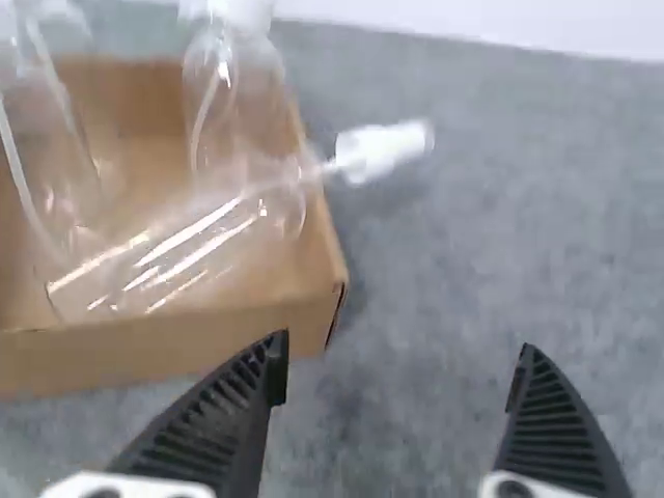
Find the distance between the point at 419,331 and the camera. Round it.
22 cm
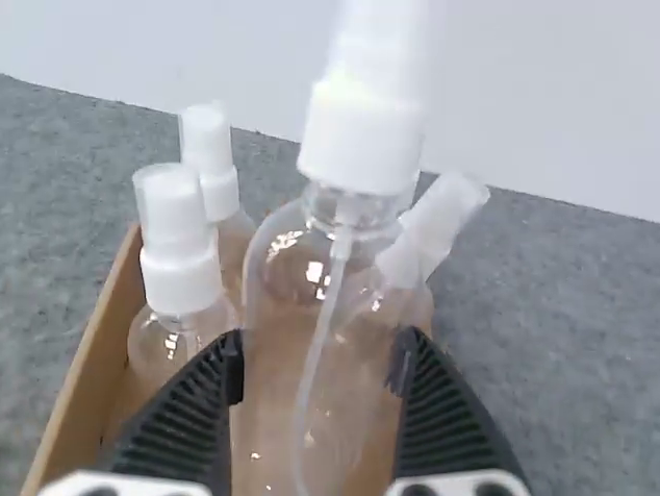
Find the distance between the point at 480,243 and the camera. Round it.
36 cm
